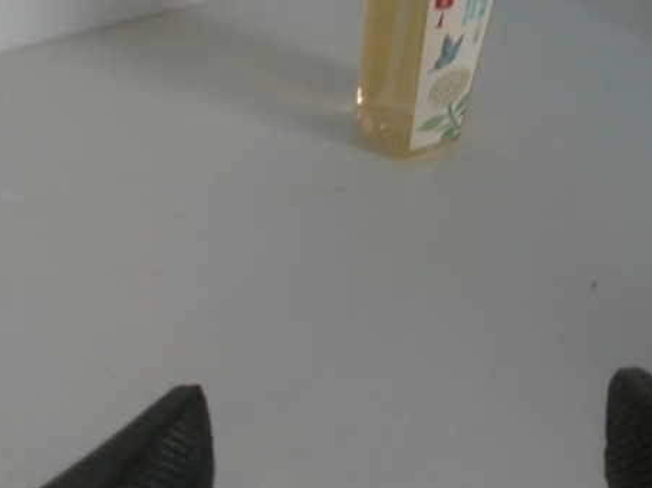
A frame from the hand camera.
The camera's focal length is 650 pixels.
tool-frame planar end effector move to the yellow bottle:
right by 1 centimeter / up by 6 centimeters
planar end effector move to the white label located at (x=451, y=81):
right by 3 centimeters / up by 3 centimeters
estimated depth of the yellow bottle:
35 centimeters
